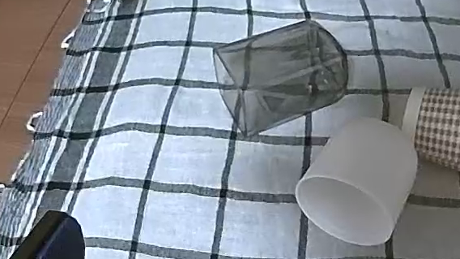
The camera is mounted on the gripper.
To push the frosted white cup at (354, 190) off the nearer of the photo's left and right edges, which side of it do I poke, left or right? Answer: left
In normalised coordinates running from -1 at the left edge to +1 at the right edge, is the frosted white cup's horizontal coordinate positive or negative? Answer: positive
